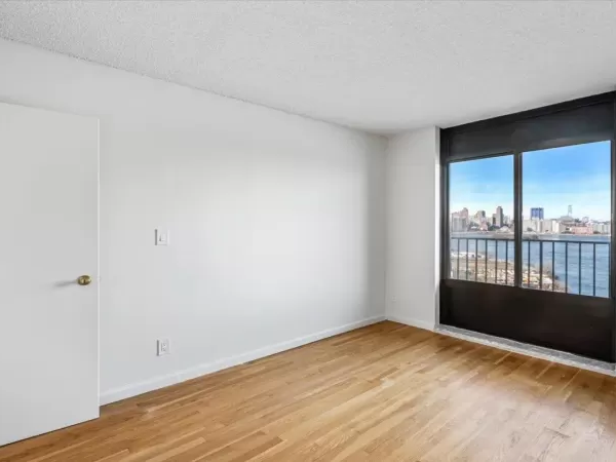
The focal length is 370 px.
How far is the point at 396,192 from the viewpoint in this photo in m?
4.81

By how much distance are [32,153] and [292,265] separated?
234 centimetres

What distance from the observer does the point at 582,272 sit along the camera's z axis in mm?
3489

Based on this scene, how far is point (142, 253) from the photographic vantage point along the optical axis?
9.70ft

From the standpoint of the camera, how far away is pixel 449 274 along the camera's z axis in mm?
4417

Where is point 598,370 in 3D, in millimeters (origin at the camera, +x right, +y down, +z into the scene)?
(2560, 1227, 3066)

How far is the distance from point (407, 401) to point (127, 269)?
231cm

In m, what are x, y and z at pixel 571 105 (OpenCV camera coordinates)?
(2.51, -1.20, 3.32)

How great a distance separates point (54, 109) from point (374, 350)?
336 cm

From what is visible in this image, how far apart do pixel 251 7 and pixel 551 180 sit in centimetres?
329

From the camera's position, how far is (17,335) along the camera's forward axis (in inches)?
92.9

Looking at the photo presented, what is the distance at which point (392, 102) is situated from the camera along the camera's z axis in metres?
3.48

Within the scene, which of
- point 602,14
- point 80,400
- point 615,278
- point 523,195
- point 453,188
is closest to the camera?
point 602,14

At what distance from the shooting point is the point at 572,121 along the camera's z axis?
11.0 ft

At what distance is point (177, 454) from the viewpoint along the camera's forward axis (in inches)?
84.2

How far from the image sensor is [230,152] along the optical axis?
344 cm

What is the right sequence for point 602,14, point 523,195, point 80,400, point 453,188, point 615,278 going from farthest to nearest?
point 453,188
point 523,195
point 615,278
point 80,400
point 602,14

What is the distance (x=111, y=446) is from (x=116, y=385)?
2.14ft

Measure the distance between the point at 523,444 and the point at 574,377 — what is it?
133cm

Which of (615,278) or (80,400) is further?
(615,278)

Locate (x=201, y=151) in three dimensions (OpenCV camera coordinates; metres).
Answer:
(-0.91, -0.69, 3.26)

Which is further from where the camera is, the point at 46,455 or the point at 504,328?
the point at 504,328

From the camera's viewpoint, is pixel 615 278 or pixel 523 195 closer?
pixel 615 278
